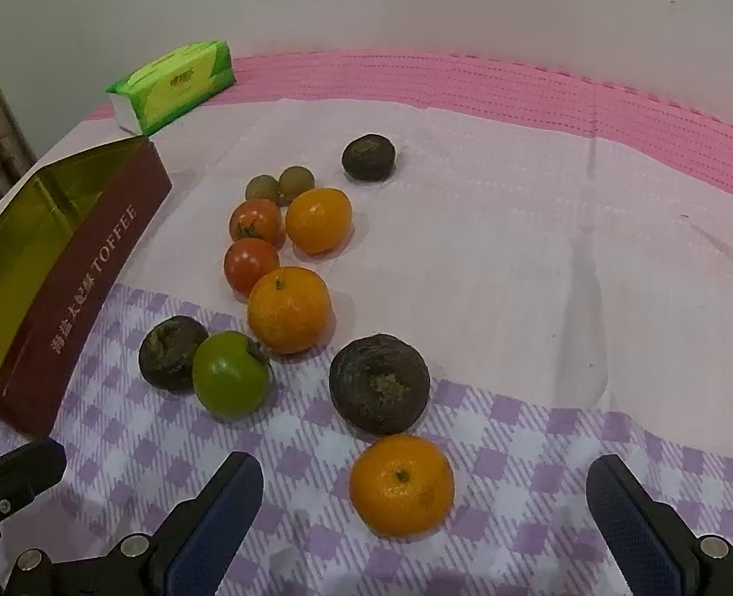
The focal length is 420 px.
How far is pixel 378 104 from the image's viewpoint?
0.358 m

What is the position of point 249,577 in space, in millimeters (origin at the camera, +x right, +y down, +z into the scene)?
(-51, 110, 140)

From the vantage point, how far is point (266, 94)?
417 millimetres

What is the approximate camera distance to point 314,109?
0.368 meters

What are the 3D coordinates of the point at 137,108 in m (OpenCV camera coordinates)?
(-0.253, -0.209, 0.379)

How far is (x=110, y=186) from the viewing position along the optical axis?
0.251 metres

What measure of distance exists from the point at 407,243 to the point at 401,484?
0.143 metres

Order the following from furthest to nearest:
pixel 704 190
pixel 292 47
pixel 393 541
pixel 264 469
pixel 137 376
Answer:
1. pixel 292 47
2. pixel 704 190
3. pixel 137 376
4. pixel 264 469
5. pixel 393 541

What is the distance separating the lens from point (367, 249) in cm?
24.1

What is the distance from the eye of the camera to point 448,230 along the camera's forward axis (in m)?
0.242

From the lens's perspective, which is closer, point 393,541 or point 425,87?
point 393,541

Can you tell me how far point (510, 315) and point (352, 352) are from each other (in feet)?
0.276

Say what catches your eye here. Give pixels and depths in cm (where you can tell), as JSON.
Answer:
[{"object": "checked cloth", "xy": [729, 491], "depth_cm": 12.3}, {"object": "dark fruit", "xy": [380, 383], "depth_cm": 16.3}, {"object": "toffee tin", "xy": [56, 284]}, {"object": "small orange", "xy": [400, 485], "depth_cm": 13.1}]

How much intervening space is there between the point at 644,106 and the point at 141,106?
1.716 ft

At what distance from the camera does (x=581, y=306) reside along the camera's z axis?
195 millimetres

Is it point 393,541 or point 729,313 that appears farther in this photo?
point 729,313

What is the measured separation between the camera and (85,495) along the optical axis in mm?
166

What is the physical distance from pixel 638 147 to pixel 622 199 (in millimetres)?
92
